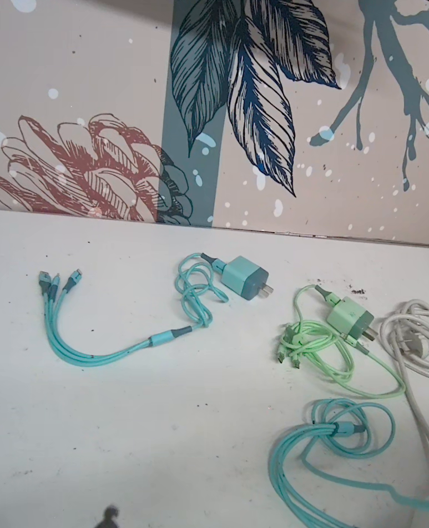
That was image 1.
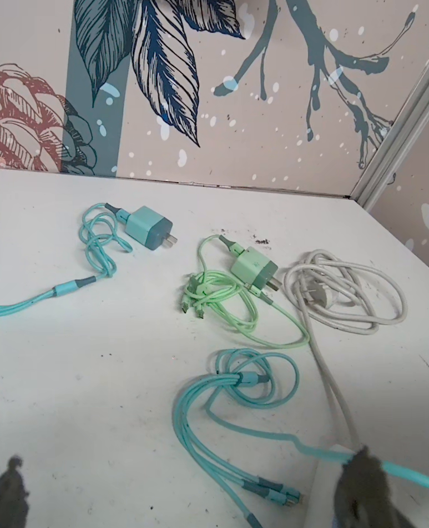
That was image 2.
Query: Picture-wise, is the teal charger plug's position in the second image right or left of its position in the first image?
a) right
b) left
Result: b)
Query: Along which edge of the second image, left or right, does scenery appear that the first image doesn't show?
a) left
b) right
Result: b)
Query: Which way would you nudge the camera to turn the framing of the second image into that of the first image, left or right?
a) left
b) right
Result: a)
